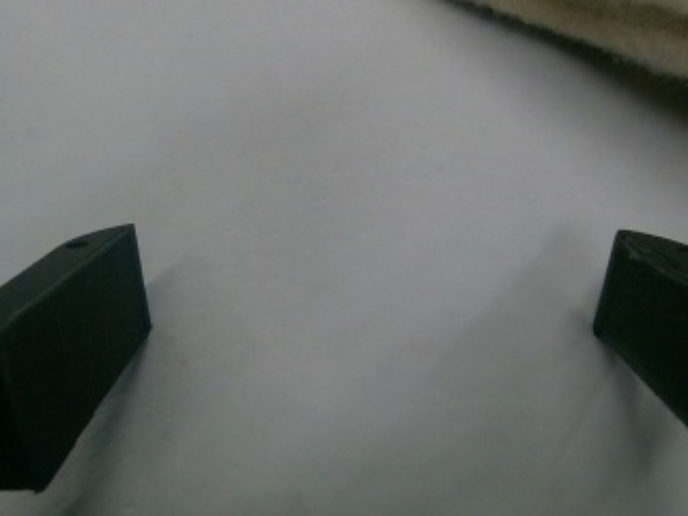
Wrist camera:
[INFO] the spot at (56, 398) depth value: 6 cm.
[INFO] more remote of the spot at (87, 140) and the spot at (177, 375): The spot at (87, 140).
[INFO] the spot at (332, 145) depth from viewpoint: 12 cm.
[INFO] the spot at (56, 398)–the spot at (332, 145) distance: 8 cm.
[INFO] camera range to the spot at (276, 287): 10 cm.
